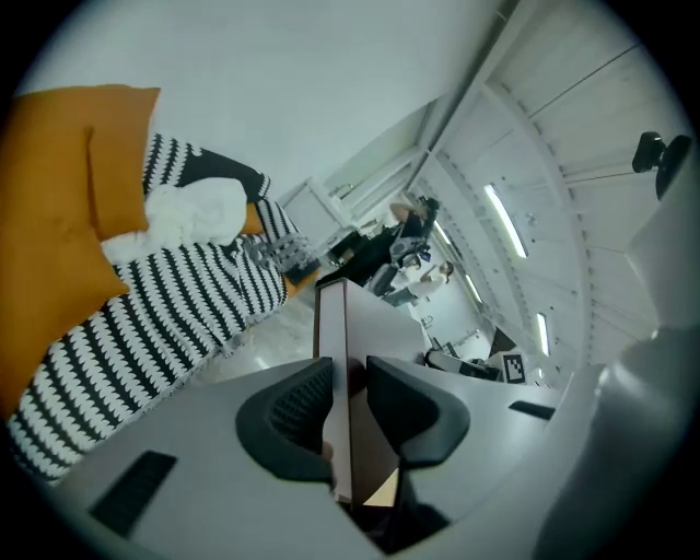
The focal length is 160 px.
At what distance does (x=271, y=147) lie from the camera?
72.9 centimetres

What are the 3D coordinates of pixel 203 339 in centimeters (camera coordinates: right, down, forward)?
(-44.8, 19.6, 40.2)

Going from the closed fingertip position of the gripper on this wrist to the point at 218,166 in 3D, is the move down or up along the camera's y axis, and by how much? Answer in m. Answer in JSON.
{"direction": "up", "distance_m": 0.543}

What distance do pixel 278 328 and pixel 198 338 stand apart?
79.0 centimetres

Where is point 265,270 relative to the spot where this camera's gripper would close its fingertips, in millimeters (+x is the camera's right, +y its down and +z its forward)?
(-445, -87, 714)

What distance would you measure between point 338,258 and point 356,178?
4.957 feet

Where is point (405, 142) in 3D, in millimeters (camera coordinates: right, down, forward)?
(1013, -2366, 2353)

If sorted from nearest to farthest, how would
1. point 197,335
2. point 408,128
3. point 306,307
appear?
point 197,335, point 306,307, point 408,128

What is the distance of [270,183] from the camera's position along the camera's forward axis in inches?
36.48

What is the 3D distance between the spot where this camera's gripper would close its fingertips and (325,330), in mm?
28

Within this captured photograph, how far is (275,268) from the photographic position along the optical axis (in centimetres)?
90.0

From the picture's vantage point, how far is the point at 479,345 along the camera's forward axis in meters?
4.887

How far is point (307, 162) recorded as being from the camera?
3.558ft

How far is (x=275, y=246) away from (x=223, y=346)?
633 mm

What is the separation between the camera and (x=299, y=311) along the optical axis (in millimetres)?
1452

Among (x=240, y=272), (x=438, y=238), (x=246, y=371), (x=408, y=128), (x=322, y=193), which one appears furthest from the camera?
(x=438, y=238)

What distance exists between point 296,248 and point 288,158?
0.612 meters

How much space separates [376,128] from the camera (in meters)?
1.180

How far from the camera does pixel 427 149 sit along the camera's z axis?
2.587 m

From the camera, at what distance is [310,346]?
1.296 meters

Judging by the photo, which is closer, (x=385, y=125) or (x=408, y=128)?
(x=385, y=125)

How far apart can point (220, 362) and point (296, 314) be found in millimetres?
760

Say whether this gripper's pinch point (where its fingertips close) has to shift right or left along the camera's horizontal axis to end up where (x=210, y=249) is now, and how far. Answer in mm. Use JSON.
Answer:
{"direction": "left", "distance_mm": 582}

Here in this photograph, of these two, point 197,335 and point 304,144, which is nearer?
point 197,335

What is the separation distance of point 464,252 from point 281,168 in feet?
18.196

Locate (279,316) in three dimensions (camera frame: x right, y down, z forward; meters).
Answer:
(-0.536, 0.313, 1.229)

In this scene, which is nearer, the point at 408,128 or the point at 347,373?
the point at 347,373
